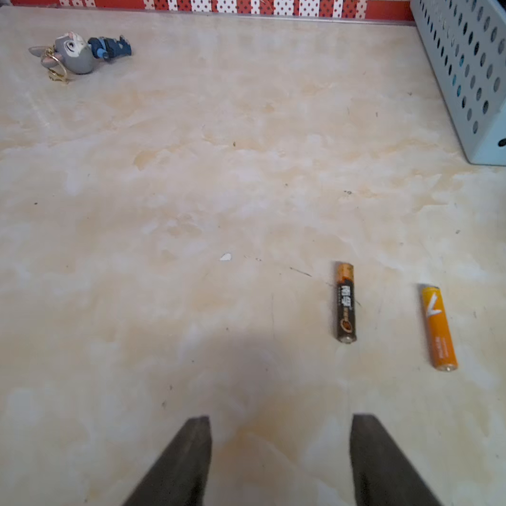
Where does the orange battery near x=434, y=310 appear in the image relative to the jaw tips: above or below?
In the image, the orange battery near x=434, y=310 is above the jaw tips.

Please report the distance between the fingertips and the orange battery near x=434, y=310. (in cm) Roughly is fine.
Close to 12 centimetres.

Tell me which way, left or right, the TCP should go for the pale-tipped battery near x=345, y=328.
Hmm, right.

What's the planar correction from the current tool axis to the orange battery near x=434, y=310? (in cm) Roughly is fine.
The gripper should go 9 centimetres right and 2 centimetres down.

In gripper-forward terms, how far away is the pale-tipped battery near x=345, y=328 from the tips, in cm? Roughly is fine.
7 centimetres forward.

